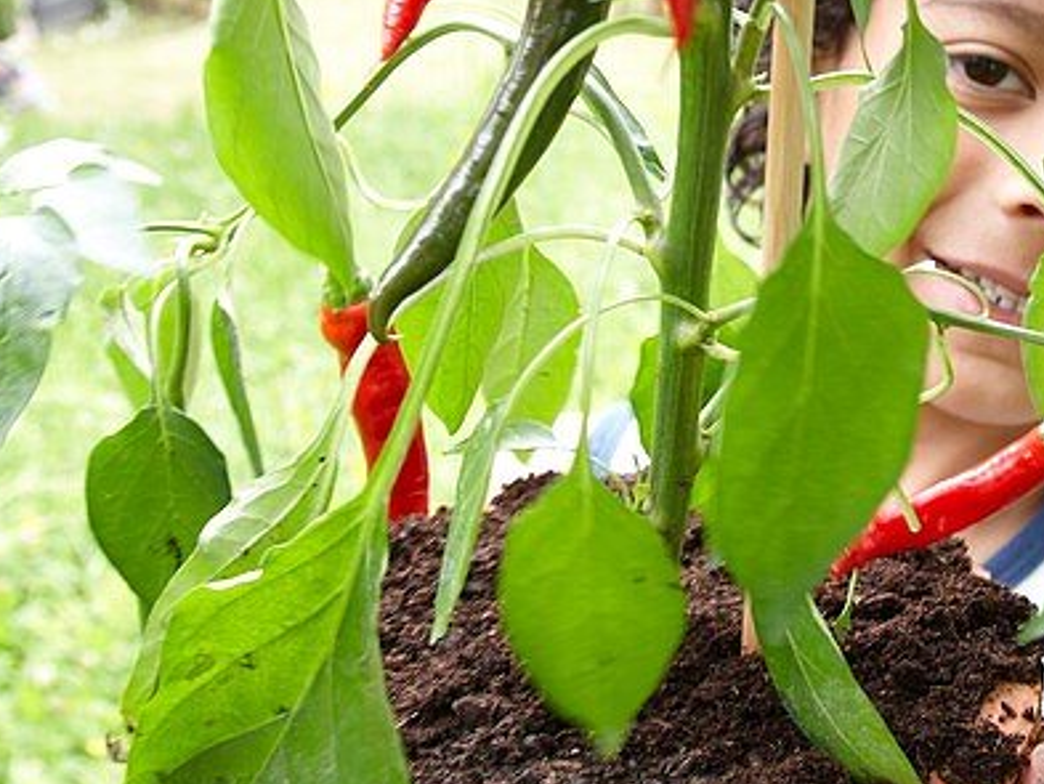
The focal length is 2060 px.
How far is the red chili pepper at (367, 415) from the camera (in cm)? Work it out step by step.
Edges: (349, 304), (419, 519)
Real size: about 6.8 cm
Size in pixels = sqrt((419 - 349)^2 + (519 - 304)^2) = 226 px
Depth = focal length * real size / size in pixels = 2060 * 6.8 / 226 = 62.0 cm
